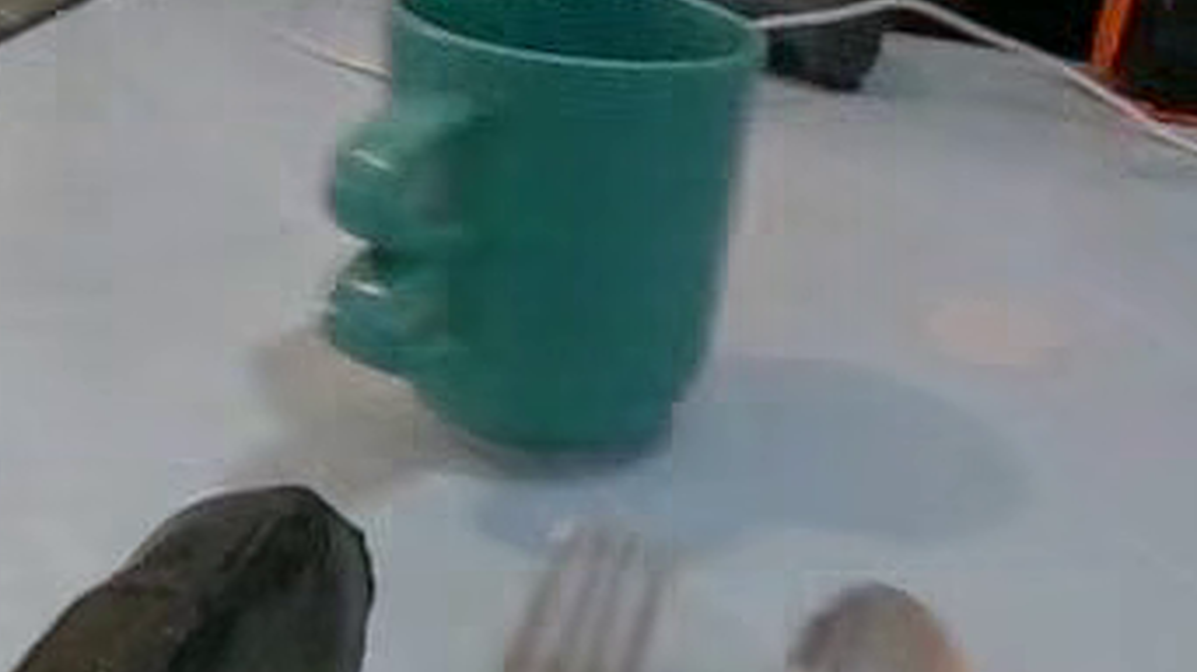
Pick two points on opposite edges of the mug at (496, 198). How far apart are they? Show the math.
Physical size ≈ 7.9 cm
Edges: (335, 168), (726, 243)
Apparent size = √((726 - 335)² + (243 - 168)²) = 398 px
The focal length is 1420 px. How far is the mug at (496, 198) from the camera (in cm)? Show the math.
Distance = focal length × physical size / apparent size = 1420 × 7.9 / 398 = 28.2 cm
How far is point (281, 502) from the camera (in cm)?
9.2
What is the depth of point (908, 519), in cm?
31.2
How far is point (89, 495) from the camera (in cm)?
28.0
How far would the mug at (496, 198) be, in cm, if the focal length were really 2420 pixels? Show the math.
Distance = focal length × physical size / apparent size = 2420 × 7.9 / 398 = 48.0 cm
